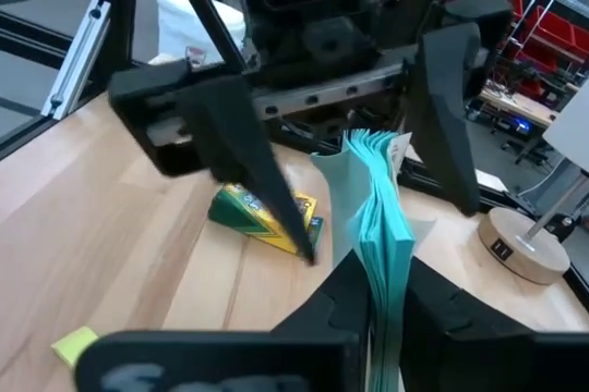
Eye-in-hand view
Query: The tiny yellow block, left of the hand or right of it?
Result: left
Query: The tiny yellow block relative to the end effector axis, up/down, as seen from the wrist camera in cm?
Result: 11.1 down
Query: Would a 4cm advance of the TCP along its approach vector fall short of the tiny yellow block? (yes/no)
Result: Yes
